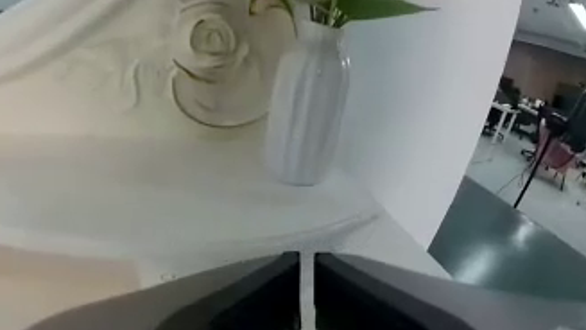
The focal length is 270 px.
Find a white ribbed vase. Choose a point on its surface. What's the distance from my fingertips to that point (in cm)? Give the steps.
Where the fingertips would meet: pixel (322, 253), depth ~ 11.0 cm
White ribbed vase: pixel (309, 106), depth ~ 19.1 cm
Forward = object depth - fingertip depth = 19.1 - 11.0 = 8.1 cm
Right of the fingertips ~ -0.4 cm
Down from the fingertips ~ -6.9 cm
Straight-line distance = sqrt(forward**2 + right**2 + down**2) = sqrt(8.1**2 + (-0.4)**2 + (-6.9)**2) = 10.6 cm
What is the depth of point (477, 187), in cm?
237.0
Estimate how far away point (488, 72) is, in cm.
52.0
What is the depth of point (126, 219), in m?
0.146
